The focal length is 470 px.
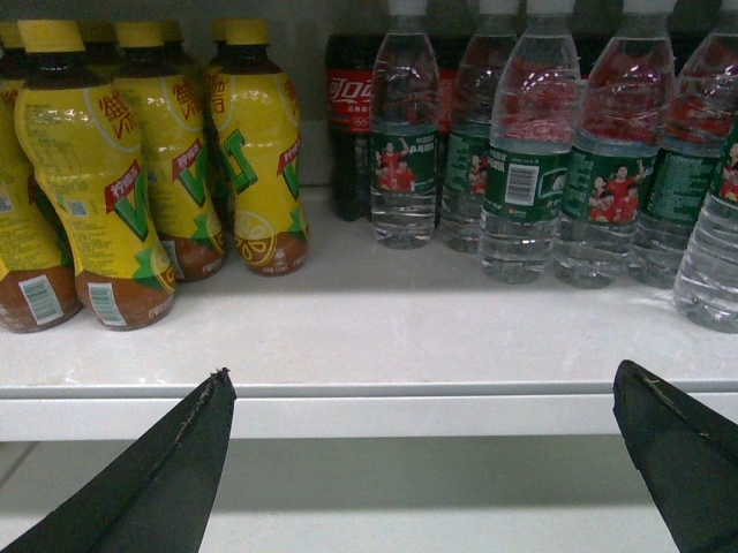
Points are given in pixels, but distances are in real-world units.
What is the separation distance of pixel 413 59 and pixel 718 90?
22.5 cm

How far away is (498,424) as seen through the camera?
0.305 meters

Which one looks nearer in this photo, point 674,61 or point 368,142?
point 674,61

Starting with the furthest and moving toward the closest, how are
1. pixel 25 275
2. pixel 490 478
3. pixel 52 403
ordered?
pixel 490 478, pixel 25 275, pixel 52 403

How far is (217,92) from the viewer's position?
341 millimetres

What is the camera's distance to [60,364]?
315 millimetres

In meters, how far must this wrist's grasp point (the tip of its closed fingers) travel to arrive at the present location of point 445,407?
0.209

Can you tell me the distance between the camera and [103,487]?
0.220ft

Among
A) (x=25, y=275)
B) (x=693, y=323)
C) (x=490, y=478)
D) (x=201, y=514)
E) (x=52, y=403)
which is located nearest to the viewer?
(x=201, y=514)

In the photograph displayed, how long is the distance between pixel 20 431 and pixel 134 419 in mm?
74

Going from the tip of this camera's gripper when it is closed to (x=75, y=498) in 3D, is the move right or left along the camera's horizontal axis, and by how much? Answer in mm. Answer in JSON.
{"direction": "left", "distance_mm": 52}

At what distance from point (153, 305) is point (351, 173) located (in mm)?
242

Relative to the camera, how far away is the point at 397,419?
0.300 meters

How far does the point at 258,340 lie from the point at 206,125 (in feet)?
0.600

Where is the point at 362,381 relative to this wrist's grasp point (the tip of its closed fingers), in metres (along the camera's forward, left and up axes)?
(0.203, 0.019, -0.039)

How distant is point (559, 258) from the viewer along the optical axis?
1.316ft

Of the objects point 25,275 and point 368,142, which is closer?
point 25,275

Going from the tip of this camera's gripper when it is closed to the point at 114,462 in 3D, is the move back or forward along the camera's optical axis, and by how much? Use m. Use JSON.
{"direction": "back", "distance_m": 0.028}

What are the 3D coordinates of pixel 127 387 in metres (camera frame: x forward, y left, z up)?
(0.298, 0.162, -0.065)

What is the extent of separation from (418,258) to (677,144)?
0.228 meters

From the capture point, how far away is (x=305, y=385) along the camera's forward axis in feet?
0.987

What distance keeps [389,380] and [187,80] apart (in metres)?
0.271

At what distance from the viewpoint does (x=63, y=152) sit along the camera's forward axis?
275 millimetres

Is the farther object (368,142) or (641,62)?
(368,142)

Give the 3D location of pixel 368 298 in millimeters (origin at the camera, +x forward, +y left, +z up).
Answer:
(389, 9, -9)

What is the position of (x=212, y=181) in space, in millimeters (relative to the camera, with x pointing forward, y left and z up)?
(404, 145, 93)

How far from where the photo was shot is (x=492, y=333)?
349 millimetres
